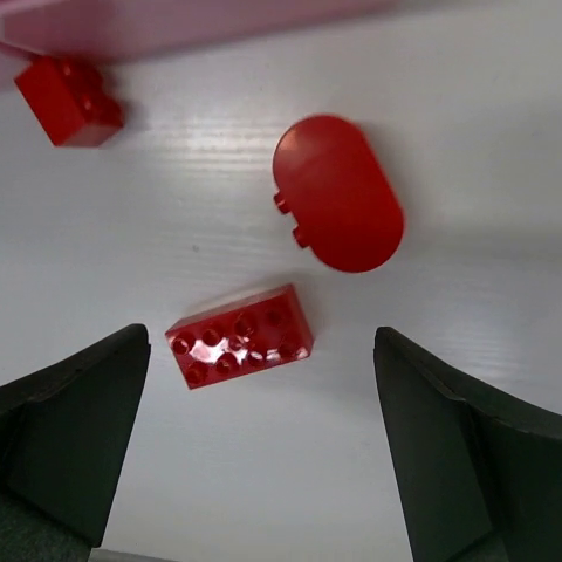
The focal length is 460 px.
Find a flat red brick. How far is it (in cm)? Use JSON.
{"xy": [240, 337], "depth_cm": 21.1}
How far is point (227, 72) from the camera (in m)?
0.200
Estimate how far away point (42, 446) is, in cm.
8.5
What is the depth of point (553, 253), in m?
0.194
